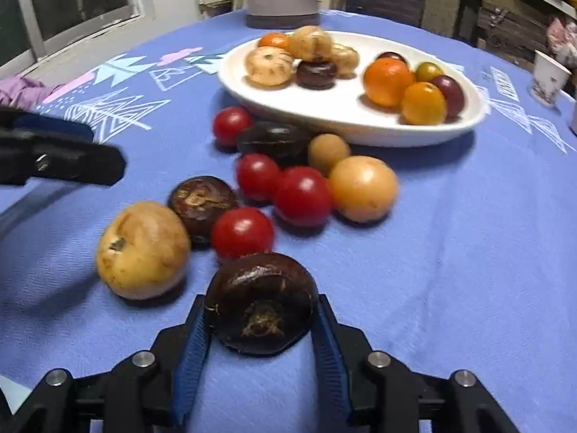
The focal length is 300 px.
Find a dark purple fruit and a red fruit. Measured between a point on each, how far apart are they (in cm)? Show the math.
Dark purple fruit: pixel (263, 299), depth ≈ 9.8 cm
Red fruit: pixel (303, 196), depth ≈ 14.3 cm
Difference in the image plane ≈ 4.4 cm
Depth difference = 14.3 − 9.8 = 4.5 cm
Total distance = √(difference in the image plane² + depth difference²) = √(4.4² + 4.5²) = 6.3 cm
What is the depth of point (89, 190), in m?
0.196
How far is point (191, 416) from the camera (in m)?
0.099
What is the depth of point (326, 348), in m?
0.092
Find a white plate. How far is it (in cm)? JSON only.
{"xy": [354, 121], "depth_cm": 16.1}
